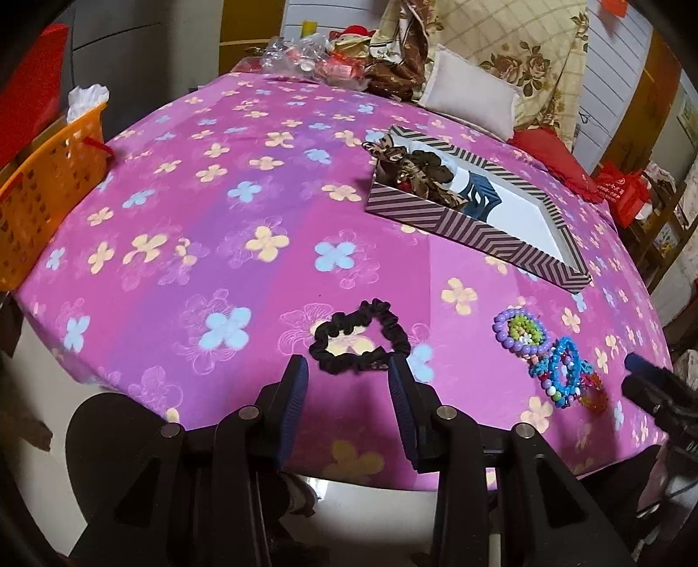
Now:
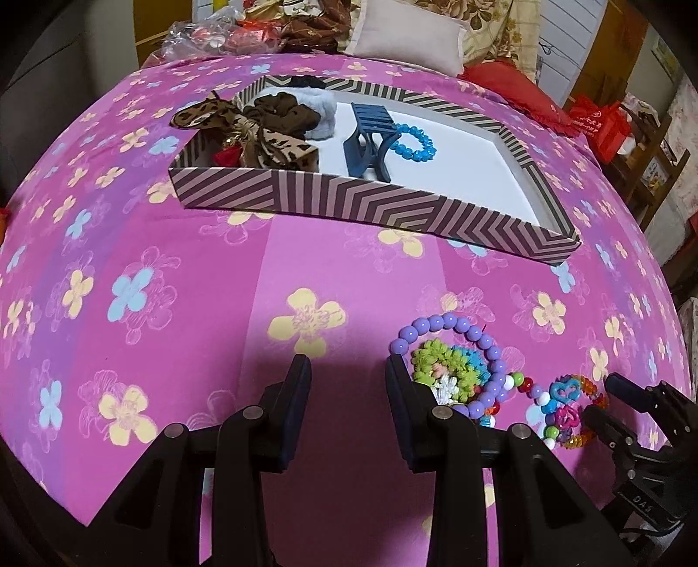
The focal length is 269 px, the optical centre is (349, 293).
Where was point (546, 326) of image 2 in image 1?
[569, 326]
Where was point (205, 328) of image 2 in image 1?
[404, 288]
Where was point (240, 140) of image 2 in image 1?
[410, 178]
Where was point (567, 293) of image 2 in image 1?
[581, 312]
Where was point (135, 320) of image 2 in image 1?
[346, 274]
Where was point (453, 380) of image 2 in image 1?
[529, 335]
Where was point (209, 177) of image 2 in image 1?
[402, 198]
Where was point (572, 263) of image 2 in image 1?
[585, 296]
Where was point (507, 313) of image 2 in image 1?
[548, 313]
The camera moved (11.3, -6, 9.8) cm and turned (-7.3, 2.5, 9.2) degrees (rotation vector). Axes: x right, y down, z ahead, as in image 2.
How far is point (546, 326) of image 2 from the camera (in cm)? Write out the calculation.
In image 1: (569, 326)
Lens distortion: too large to triangulate
Depth ~ 16.2 cm
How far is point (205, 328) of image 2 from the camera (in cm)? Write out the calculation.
In image 1: (404, 288)
Lens distortion: too large to triangulate
Depth ~ 13.1 cm
